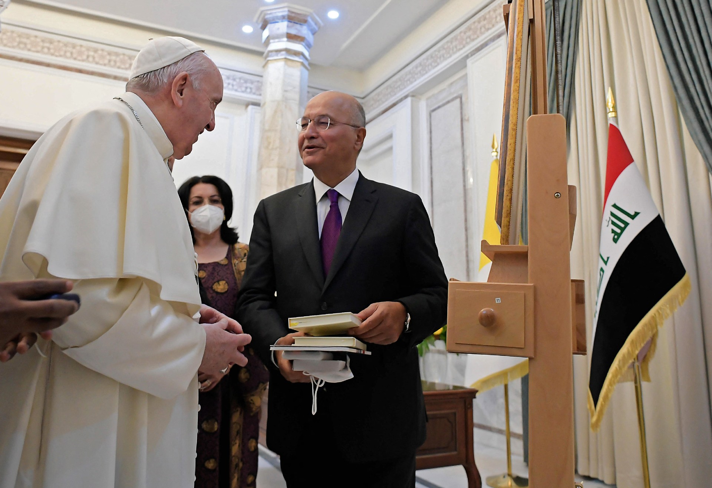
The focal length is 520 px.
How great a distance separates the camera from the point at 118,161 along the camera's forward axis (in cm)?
125

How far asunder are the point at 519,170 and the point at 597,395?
7.59 ft

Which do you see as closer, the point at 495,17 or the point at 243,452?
the point at 243,452

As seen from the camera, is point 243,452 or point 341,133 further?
point 243,452

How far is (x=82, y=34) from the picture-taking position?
674 centimetres

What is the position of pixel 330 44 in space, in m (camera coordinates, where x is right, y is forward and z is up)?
(-0.36, 7.43, 2.85)

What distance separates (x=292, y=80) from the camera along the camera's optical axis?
21.4ft

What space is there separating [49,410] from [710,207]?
12.3 feet

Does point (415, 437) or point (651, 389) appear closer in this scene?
point (415, 437)

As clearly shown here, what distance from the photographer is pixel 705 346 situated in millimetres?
3266

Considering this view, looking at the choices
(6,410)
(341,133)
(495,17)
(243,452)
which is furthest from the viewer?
(495,17)

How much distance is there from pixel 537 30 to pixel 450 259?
15.7ft

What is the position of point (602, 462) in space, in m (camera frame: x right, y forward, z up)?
(1.78, 3.75, -1.57)

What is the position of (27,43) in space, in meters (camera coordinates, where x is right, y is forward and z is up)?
(-4.05, 6.42, 2.47)

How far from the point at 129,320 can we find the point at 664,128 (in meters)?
3.78

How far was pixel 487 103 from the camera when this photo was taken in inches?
221

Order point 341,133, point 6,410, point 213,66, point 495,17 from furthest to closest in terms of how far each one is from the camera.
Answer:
point 495,17 > point 341,133 > point 213,66 > point 6,410

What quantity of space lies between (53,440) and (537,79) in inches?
57.0

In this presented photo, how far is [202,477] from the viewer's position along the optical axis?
226cm

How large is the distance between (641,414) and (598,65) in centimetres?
272

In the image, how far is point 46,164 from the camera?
1.21m

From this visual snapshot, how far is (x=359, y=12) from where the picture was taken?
673 centimetres

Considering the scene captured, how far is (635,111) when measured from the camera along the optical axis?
151 inches
